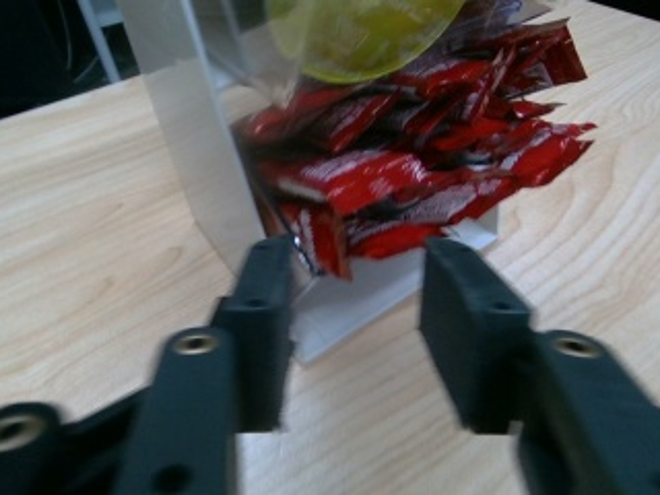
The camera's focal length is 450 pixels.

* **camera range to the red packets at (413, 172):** 13.7 cm
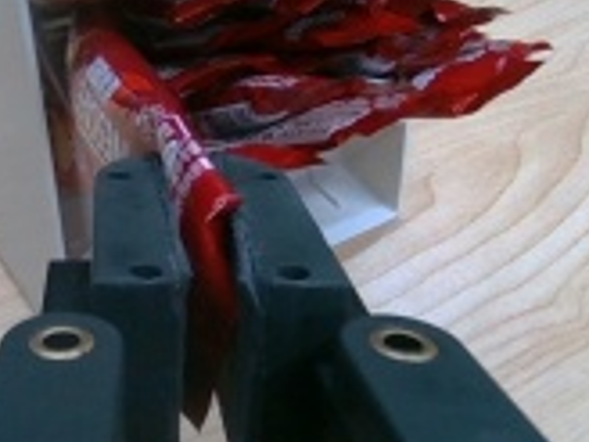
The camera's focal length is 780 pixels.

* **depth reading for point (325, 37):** 18.3 cm
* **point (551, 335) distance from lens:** 28.0 cm
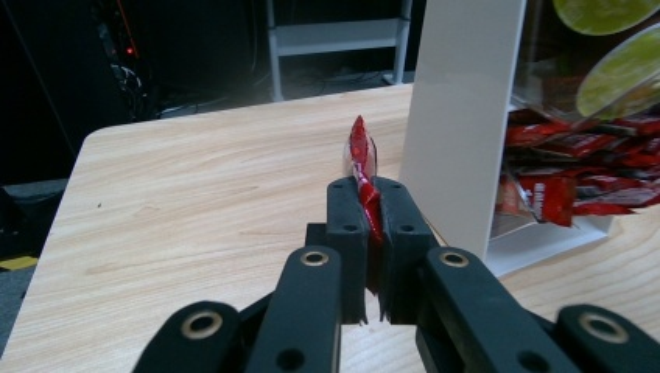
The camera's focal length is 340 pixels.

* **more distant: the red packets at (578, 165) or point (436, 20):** point (436, 20)
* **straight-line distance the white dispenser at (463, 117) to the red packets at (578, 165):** 7.2 cm
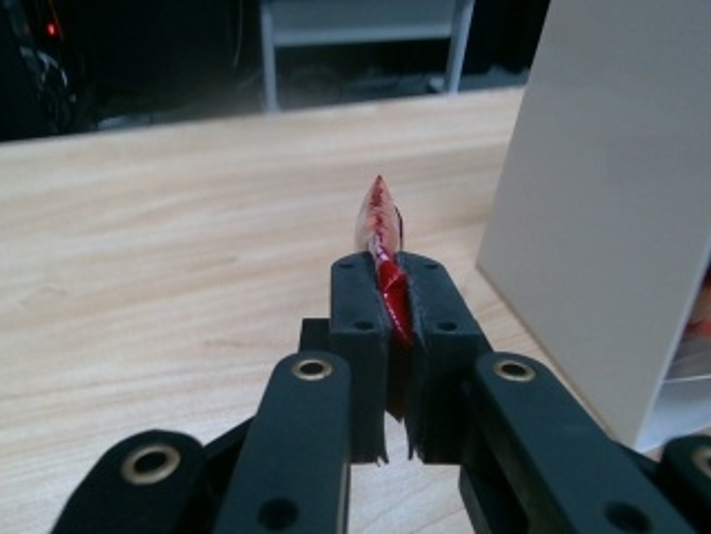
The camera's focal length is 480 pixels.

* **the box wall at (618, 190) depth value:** 18.1 cm
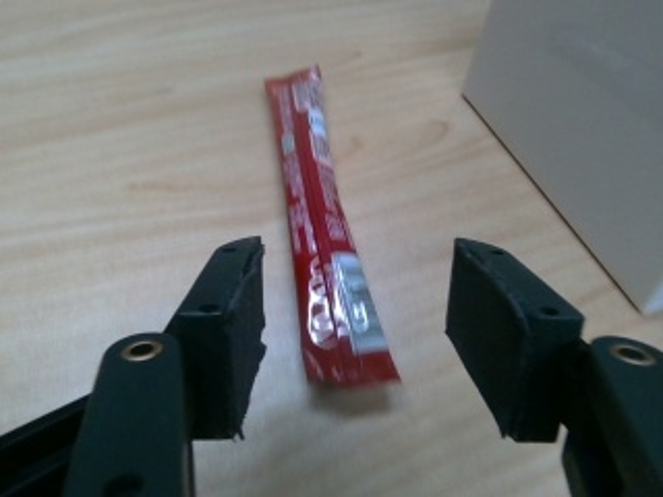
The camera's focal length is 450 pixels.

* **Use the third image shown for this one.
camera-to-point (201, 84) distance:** 169.4 cm
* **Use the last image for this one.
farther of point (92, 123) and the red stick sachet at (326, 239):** point (92, 123)
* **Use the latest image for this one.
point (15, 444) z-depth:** 5.9 cm
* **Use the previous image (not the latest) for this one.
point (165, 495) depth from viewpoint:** 5.1 cm
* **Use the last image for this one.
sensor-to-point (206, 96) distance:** 21.2 cm
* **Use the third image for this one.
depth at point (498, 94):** 19.4 cm
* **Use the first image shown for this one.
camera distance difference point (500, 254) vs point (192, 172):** 3.9 cm
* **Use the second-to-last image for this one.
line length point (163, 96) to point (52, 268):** 155.0 cm
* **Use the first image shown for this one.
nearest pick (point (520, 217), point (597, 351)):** point (597, 351)
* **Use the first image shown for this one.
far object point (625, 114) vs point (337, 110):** point (625, 114)
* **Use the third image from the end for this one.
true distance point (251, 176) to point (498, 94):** 24.1 cm
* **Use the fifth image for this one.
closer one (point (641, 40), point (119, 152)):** point (641, 40)
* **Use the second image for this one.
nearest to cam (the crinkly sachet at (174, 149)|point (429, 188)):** the crinkly sachet at (174, 149)
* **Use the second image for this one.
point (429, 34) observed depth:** 22.1 cm
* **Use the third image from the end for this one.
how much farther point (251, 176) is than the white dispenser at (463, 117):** 12.2 cm
